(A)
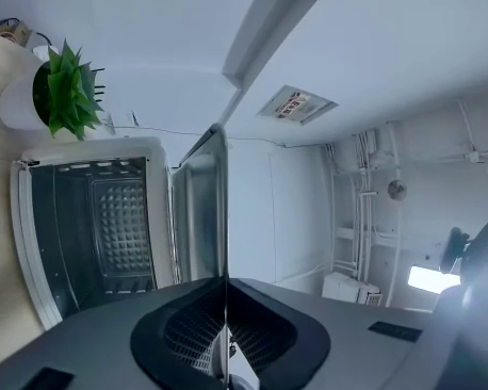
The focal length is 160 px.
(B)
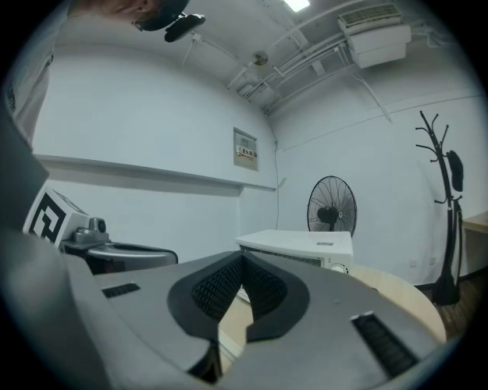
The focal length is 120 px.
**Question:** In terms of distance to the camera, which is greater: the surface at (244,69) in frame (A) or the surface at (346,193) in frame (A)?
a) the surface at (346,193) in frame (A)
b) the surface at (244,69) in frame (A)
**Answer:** a)

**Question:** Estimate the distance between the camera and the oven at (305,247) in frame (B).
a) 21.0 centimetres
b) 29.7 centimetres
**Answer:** b)

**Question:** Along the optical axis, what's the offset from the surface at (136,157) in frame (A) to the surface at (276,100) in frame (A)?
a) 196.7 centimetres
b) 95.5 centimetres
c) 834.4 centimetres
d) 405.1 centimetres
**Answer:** b)

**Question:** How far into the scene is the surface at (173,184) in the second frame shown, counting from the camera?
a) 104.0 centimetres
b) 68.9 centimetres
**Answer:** a)

